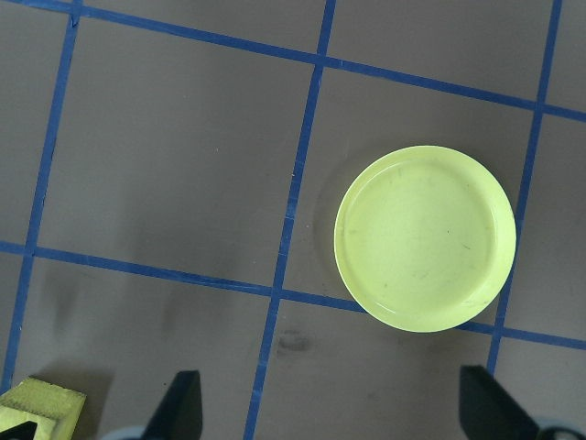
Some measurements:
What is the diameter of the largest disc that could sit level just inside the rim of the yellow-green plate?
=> around 6.8 inches
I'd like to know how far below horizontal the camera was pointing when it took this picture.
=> around 86 deg
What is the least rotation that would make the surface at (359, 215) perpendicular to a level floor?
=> around 87 deg
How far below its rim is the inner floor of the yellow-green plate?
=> around 0.5 inches
